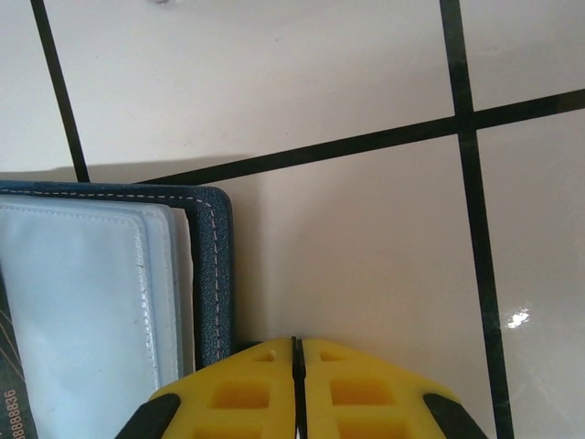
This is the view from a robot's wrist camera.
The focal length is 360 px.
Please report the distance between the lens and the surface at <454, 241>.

Roughly 84 mm.

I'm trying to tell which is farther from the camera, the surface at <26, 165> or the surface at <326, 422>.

The surface at <26, 165>.

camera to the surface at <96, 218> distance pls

Roughly 91 mm.

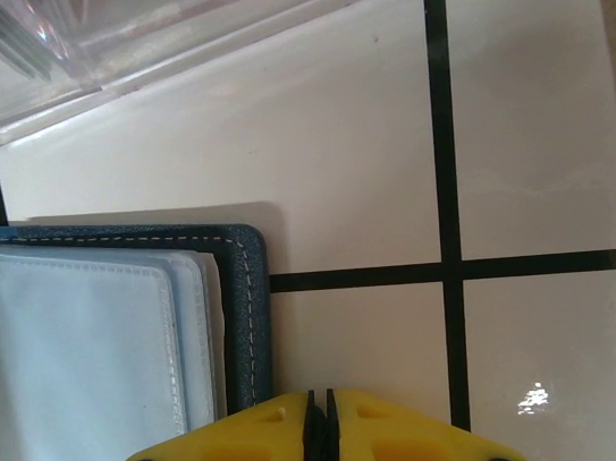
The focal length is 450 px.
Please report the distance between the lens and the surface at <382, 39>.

Roughly 85 mm.

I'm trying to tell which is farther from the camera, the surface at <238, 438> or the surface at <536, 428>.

The surface at <536, 428>.

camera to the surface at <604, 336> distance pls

Roughly 85 mm.

